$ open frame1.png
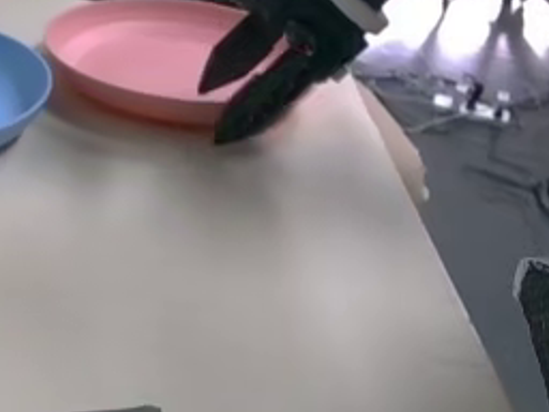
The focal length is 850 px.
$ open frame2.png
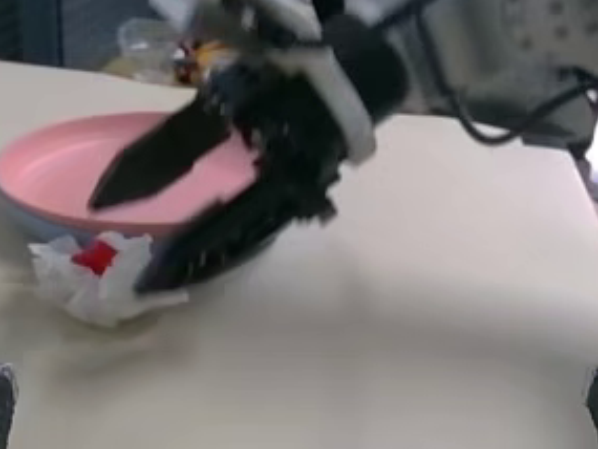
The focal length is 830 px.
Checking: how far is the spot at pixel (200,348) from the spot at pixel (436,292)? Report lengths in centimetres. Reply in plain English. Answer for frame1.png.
Measured in 3D, the distance from the spot at pixel (200,348) to the spot at pixel (436,292) is 13 cm.
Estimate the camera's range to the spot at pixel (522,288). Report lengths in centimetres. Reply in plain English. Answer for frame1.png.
Judging by eye, the spot at pixel (522,288) is 11 cm from the camera.
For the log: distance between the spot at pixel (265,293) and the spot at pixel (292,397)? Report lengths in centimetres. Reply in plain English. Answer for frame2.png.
The spot at pixel (292,397) lies at a distance from the spot at pixel (265,293) of about 9 cm.
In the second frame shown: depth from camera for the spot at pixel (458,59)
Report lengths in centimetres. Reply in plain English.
The camera is separated from the spot at pixel (458,59) by 35 cm.
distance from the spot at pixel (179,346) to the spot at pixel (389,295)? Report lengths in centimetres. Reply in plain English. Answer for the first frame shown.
The spot at pixel (179,346) and the spot at pixel (389,295) are 11 cm apart.
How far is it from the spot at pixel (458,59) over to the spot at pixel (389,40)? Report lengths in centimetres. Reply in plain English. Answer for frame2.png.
From the spot at pixel (458,59) to the spot at pixel (389,40) it is 3 cm.
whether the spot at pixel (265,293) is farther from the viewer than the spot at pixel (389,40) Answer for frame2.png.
yep
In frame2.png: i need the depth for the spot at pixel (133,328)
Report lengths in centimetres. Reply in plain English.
The spot at pixel (133,328) appears at a camera distance of 39 cm.
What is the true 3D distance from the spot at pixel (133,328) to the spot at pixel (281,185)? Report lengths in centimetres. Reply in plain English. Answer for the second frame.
A string stretched from the spot at pixel (133,328) to the spot at pixel (281,185) would measure 11 cm.
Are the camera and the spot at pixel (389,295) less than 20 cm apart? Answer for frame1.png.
nope
